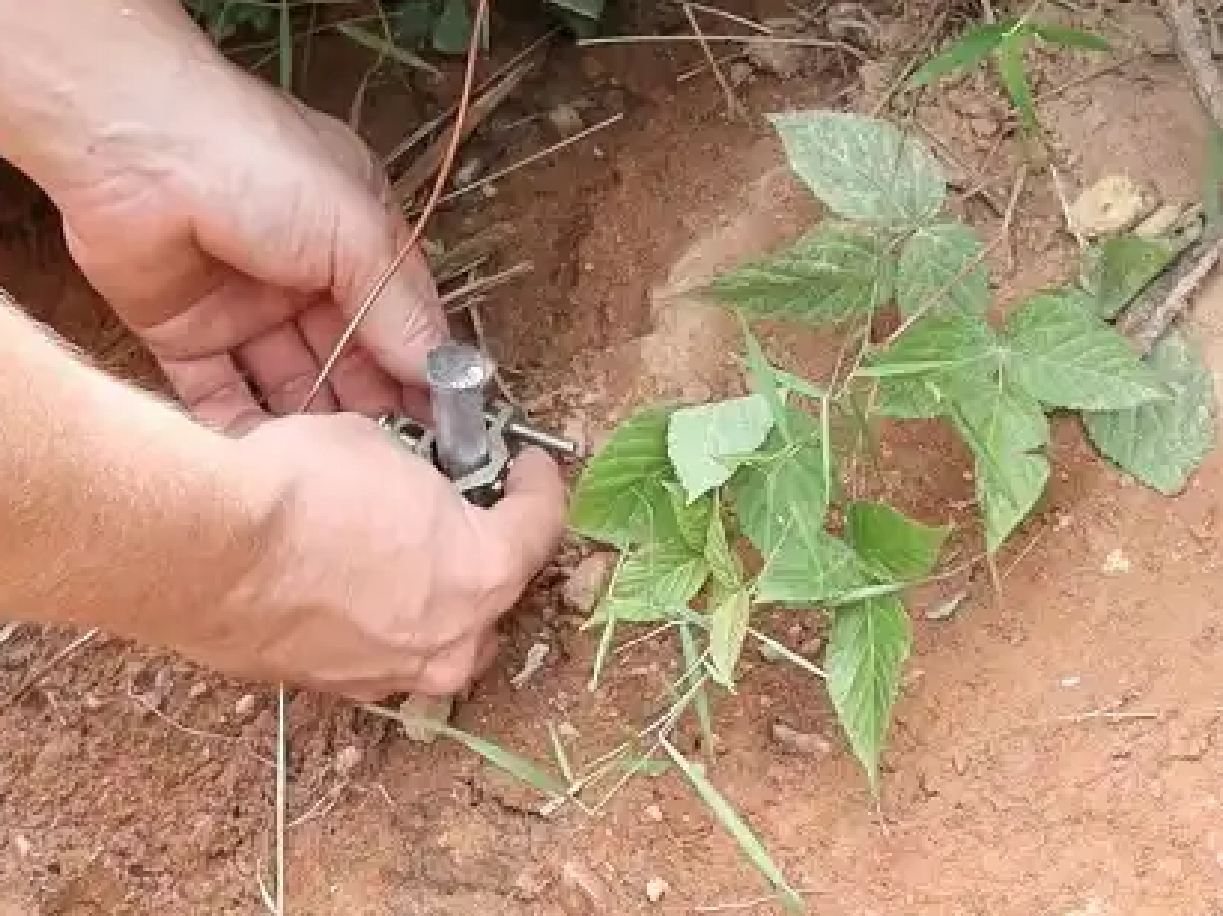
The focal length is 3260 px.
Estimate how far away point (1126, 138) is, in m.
1.13
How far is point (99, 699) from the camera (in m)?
1.15
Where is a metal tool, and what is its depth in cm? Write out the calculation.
Position in the image: (472, 425)
Opposite edges: (428, 356), (505, 490)
Size in the image = √((505 - 428)² + (490 - 356)²) = 155 px
Physical size ≈ 5.3 cm
Distance from the camera = focal length · physical size / size in the image = 3260 · 5.3 / 155 = 111.5 cm
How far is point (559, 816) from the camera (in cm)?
108.3
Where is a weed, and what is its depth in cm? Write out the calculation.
Position in the image: (806, 440)
Opposite edges: (610, 637), (1140, 243)
Size in the image = √((1140 - 610)² + (637 - 243)²) = 660 px
Physical size ≈ 21.0 cm
Distance from the camera = focal length · physical size / size in the image = 3260 · 21.0 / 660 = 103.7 cm
